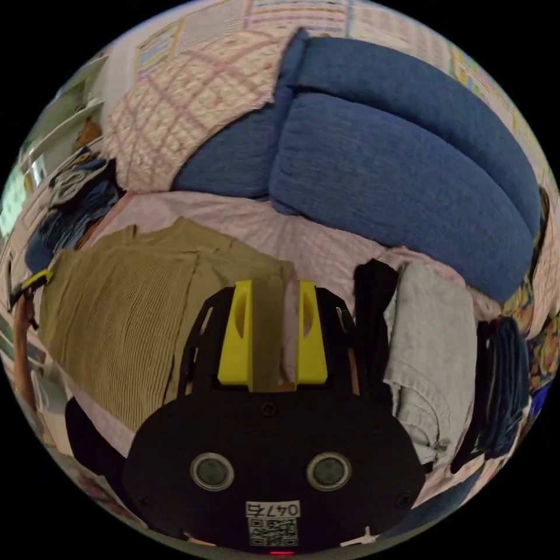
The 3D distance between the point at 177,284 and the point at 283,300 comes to 337 mm.
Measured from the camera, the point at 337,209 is 543 mm away.
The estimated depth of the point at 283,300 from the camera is 434 mm.
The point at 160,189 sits 719 mm from the camera.
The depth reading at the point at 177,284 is 456 mm.
